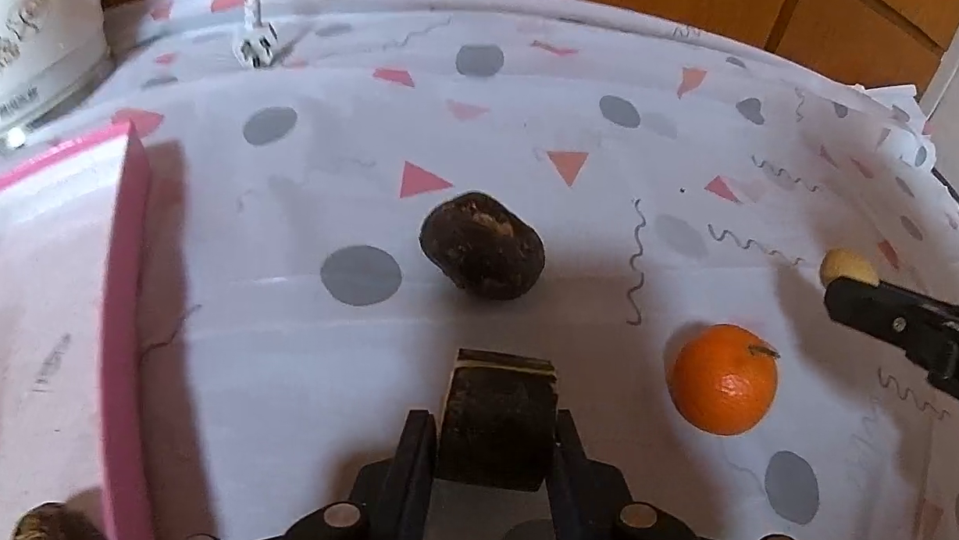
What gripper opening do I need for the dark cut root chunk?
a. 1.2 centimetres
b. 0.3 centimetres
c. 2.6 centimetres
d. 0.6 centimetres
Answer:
c.
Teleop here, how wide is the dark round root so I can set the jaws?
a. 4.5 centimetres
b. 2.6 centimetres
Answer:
a.
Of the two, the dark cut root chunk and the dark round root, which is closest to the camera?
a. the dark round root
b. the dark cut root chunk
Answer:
b.
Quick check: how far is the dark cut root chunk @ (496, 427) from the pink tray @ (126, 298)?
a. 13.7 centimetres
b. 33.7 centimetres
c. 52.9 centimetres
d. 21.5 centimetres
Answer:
a.
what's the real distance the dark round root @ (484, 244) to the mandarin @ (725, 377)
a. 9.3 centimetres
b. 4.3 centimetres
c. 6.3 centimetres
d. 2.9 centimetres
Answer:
a.
